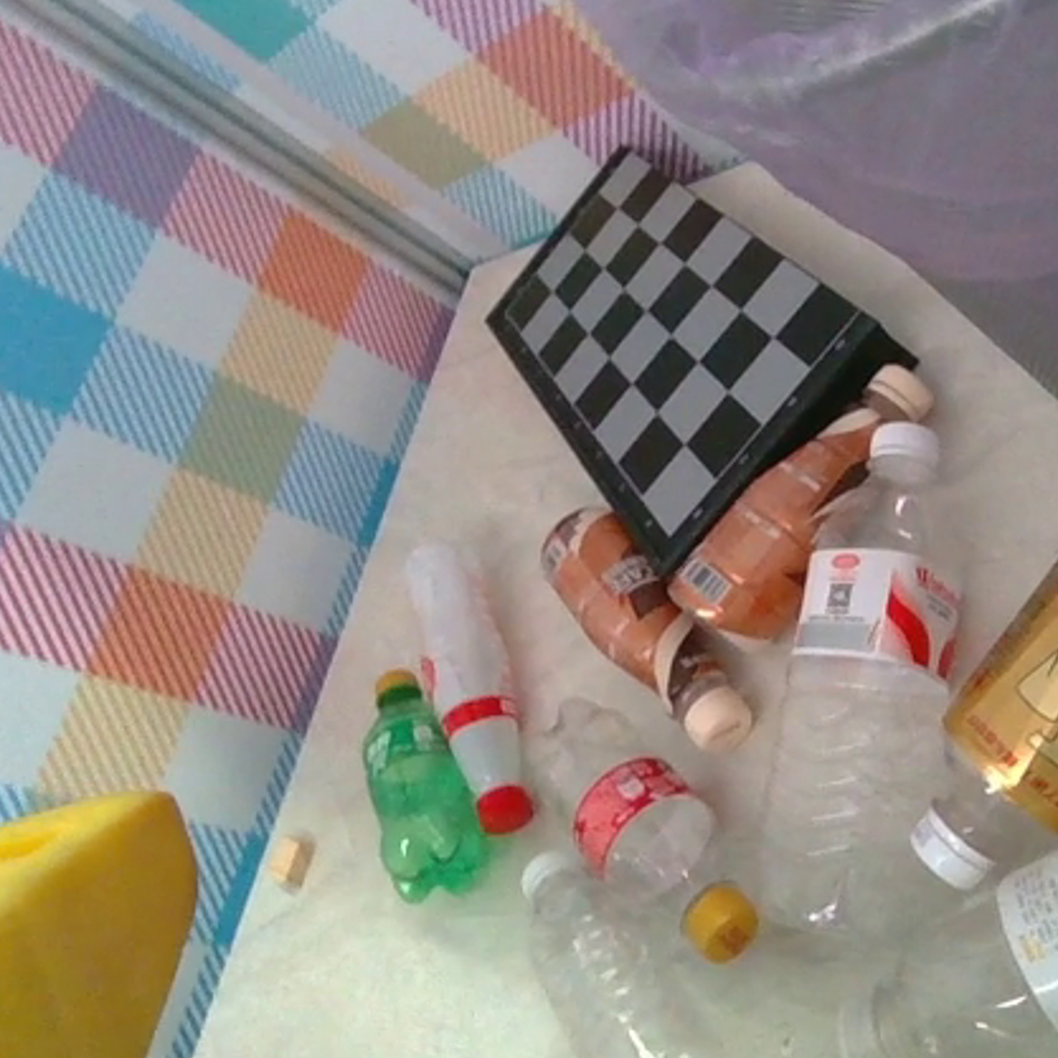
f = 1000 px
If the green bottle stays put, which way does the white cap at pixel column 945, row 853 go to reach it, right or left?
Left
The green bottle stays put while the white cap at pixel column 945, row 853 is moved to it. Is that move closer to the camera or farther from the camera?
Farther
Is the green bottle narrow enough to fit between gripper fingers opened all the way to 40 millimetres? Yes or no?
No
